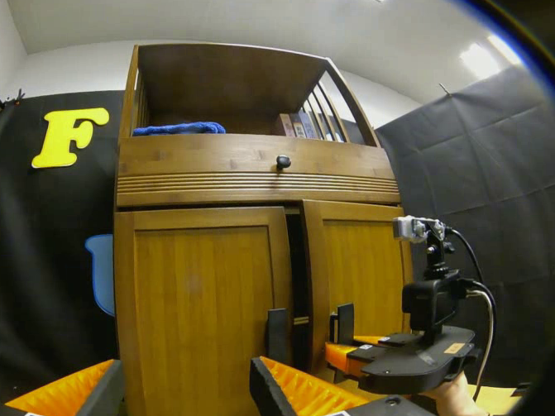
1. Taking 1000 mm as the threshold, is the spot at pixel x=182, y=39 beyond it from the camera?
yes
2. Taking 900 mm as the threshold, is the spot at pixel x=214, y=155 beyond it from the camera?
no
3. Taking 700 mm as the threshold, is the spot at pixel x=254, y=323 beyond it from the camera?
no
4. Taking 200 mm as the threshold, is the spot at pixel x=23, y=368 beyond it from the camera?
yes
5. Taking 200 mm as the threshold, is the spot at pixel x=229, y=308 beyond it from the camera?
yes
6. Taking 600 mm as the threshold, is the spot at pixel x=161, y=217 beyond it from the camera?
no
